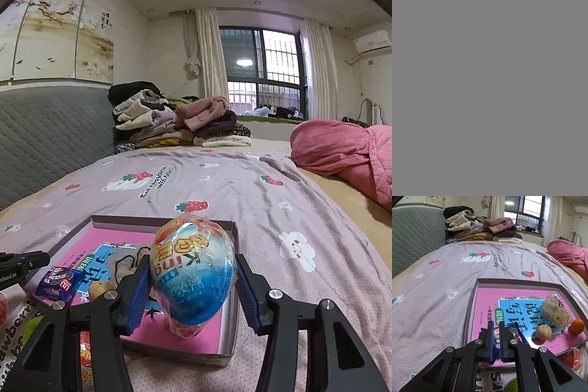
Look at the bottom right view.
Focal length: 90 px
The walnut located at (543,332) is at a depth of 13.5 cm.
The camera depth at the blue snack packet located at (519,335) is 13.6 cm.
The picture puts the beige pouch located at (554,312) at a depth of 15.2 cm.
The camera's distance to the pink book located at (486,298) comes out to 24.1 cm.
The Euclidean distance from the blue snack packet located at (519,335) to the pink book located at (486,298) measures 13.1 cm.
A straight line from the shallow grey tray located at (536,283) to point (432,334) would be 32.2 cm long.
